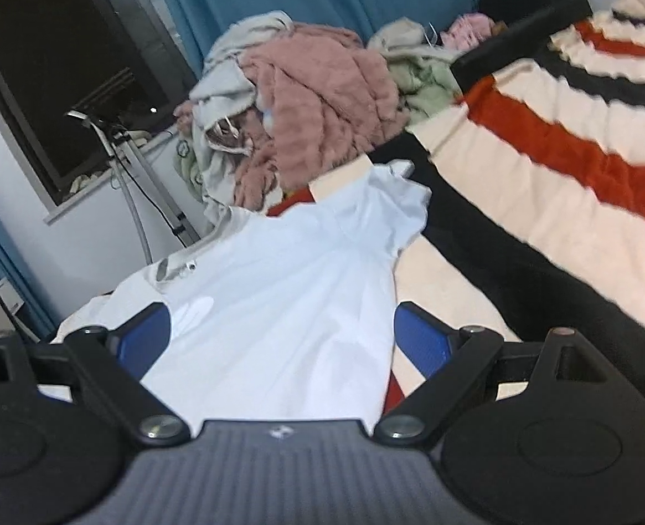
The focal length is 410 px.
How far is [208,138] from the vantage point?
1.229 metres

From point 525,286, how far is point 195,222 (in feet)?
4.948

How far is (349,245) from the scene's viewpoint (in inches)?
21.41

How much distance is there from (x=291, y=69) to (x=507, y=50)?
0.680m

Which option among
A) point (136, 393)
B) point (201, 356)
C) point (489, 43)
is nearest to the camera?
point (136, 393)

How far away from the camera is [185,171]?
149.5 cm

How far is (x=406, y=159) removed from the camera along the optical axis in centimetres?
64.1

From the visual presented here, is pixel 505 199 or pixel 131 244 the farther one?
pixel 131 244

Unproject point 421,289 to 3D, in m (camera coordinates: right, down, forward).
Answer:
(0.104, 0.030, 0.427)

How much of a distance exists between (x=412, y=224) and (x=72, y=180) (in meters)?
1.792

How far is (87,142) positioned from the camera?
5.492ft

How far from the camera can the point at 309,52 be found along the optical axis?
1166 millimetres

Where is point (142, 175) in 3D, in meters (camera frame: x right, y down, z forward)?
(-0.650, -0.306, 1.366)

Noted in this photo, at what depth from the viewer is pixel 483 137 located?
582mm

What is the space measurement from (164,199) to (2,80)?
1139 mm

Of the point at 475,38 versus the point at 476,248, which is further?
the point at 475,38

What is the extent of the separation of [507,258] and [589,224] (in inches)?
3.75

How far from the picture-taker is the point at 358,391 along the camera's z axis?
0.340 metres

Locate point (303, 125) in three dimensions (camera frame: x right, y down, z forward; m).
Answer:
(-0.050, -0.386, 1.117)

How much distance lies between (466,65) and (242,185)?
0.798 m

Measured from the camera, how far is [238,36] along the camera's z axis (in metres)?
1.263

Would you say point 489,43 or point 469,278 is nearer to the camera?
point 469,278

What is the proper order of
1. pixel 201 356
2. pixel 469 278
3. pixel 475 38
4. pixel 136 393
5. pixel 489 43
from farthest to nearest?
pixel 475 38 → pixel 489 43 → pixel 201 356 → pixel 469 278 → pixel 136 393
